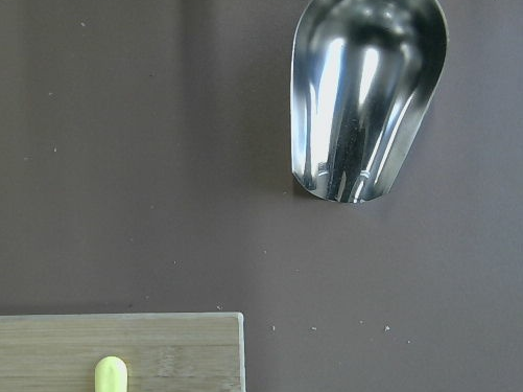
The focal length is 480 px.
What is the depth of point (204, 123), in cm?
35.1
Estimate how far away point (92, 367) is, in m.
0.341
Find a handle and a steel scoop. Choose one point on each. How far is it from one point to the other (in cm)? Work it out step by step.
Handle: at (112, 368), depth ≈ 33.1 cm
Steel scoop: at (372, 33), depth ≈ 31.3 cm
Offset across the image ≈ 28.2 cm
Depth offset = 33.1 − 31.3 = 1.8 cm
Distance = √(offset across the image² + depth offset²) = √(28.2² + 1.8²) = 28.3 cm
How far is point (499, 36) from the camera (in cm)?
33.5
